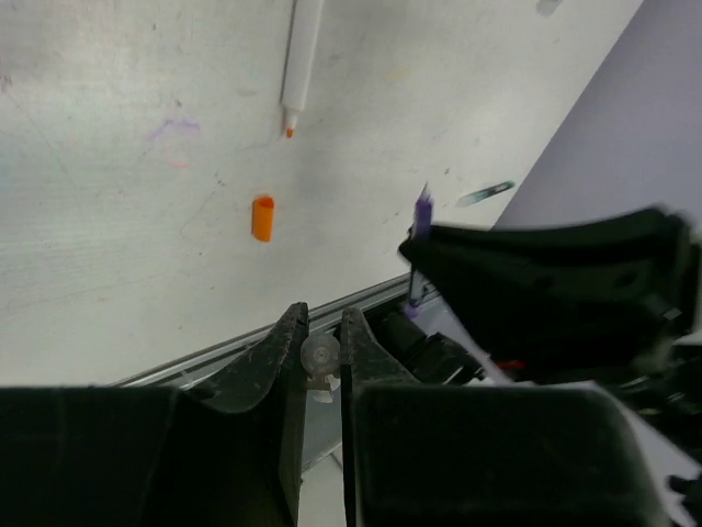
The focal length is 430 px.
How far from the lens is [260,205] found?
0.274 metres

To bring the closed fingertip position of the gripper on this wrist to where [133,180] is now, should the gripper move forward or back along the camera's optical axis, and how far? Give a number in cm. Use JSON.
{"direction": "forward", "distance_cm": 5.7}

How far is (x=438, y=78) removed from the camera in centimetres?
32.8

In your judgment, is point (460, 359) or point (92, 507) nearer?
point (92, 507)

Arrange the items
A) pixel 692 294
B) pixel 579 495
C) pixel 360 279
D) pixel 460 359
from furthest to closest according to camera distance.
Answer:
1. pixel 460 359
2. pixel 360 279
3. pixel 692 294
4. pixel 579 495

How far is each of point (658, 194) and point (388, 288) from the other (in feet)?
1.324

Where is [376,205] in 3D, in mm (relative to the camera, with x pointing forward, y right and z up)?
(392, 31, 56)

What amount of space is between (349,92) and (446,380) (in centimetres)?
36.8

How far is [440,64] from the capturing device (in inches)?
12.49

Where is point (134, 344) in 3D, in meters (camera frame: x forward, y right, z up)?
(0.284, -0.138, -0.051)

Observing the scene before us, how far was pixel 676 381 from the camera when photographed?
0.199m

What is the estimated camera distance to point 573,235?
208 mm

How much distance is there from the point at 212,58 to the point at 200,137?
0.039m

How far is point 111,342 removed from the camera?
26.7 centimetres

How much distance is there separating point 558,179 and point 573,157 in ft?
0.123

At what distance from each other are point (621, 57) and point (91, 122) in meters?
0.668

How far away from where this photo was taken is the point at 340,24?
231 mm

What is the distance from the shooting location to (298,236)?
0.337 meters

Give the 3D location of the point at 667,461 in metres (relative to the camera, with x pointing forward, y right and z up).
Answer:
(0.626, 0.477, -0.285)

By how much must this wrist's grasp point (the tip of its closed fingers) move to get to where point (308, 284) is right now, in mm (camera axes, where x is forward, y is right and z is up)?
(249, -26, 1)

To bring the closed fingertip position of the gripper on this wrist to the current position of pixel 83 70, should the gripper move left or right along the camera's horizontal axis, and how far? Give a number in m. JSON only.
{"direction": "left", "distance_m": 0.093}

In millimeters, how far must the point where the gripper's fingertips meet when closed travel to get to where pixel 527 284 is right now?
103

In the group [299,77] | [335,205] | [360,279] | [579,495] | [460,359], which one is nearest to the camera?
[579,495]

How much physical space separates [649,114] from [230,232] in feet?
1.969

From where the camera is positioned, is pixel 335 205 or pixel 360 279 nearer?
pixel 335 205

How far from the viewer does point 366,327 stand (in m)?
0.121

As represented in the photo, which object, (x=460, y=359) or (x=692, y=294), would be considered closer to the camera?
(x=692, y=294)
